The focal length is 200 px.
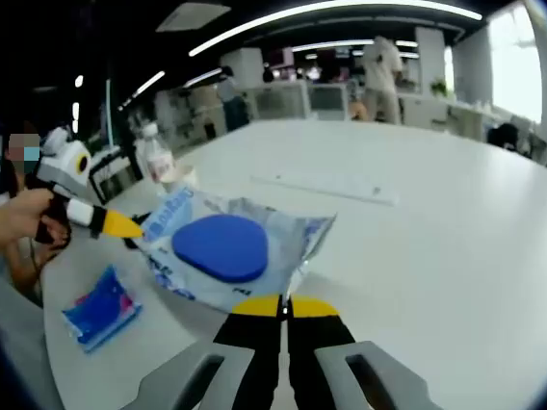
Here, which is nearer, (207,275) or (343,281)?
(207,275)

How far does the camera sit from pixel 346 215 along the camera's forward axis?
28.4 cm

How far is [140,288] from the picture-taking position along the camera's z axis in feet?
0.72

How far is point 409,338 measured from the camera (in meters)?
0.12

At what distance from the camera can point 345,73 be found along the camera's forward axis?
2096 mm

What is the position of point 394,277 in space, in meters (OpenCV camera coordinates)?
(0.128, 0.078, 0.181)

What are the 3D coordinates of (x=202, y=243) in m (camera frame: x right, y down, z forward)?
(-0.068, 0.036, 0.186)

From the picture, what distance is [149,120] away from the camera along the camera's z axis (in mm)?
4232

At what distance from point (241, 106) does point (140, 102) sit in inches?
121.69

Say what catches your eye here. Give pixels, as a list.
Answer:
- small blue packet [102, 307]

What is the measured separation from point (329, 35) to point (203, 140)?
4.36 m

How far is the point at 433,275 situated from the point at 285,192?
0.28 m

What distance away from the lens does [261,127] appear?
0.90m

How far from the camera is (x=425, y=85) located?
10.576ft

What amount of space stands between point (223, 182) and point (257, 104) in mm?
1208

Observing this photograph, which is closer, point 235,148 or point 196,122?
point 235,148

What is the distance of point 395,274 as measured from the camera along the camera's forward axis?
0.18 metres
